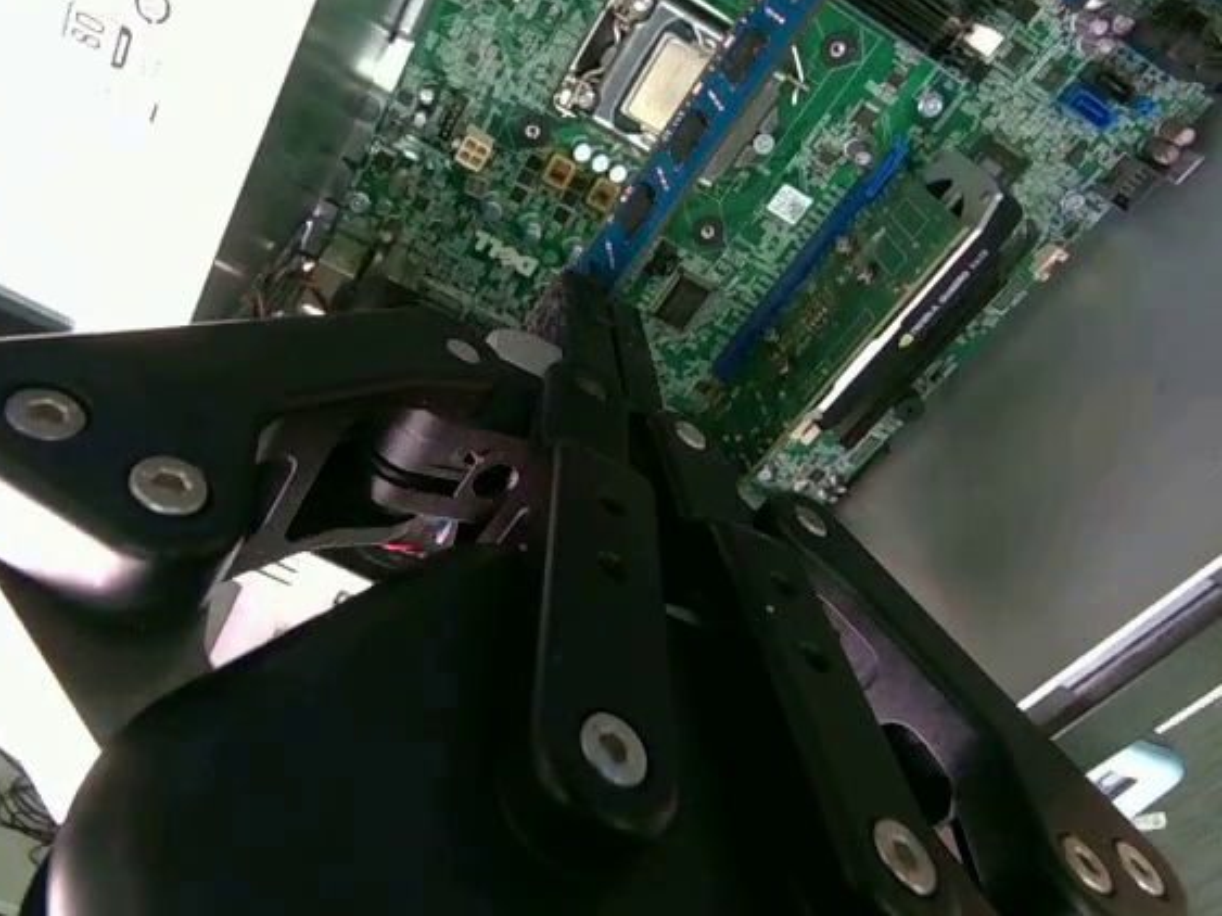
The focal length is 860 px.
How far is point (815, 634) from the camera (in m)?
0.088
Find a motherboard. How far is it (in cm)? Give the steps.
Pixel: (964, 81)
Edges: (433, 6), (1075, 240)
Apparent size = √((1075 − 433)² + (240 − 6)²) = 683 px
Real size ≈ 24.5 cm
Distance = focal length × real size / apparent size = 860 × 24.5 / 683 = 30.8 cm
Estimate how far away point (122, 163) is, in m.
0.173
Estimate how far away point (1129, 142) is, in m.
0.292
